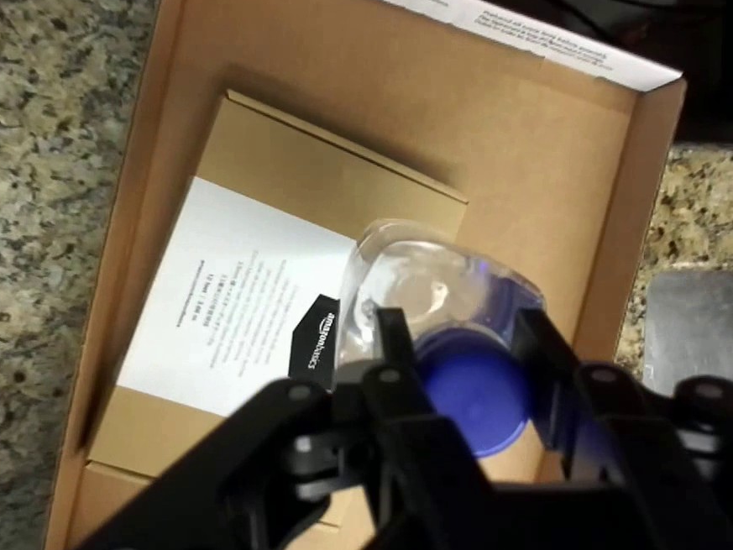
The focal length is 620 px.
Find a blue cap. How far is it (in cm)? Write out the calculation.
Pixel: (471, 374)
Endpoints: (434, 333), (517, 437)
Apparent span = √((517 − 434)² + (437 − 333)²) = 133 px
Real span ≈ 3.2 cm
Distance = focal length × real span / apparent span = 620 × 3.2 / 133 = 14.9 cm
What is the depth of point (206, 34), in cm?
36.3
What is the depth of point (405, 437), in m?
0.10
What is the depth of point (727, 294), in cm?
47.8
